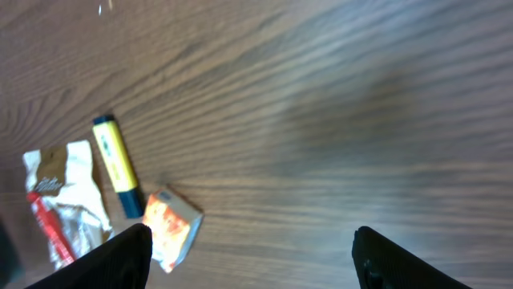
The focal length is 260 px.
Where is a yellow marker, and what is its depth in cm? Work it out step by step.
Pixel: (106, 129)
Edges: (101, 117), (136, 216)
Apparent size = √((136 - 101)² + (216 - 117)²) = 105 px
Physical size ≈ 11.2 cm
Distance from the camera = focal length · physical size / apparent size = 260 · 11.2 / 105 = 27.7 cm
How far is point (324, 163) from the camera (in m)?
0.198
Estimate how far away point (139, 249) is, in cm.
8.5
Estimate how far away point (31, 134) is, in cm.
34.8
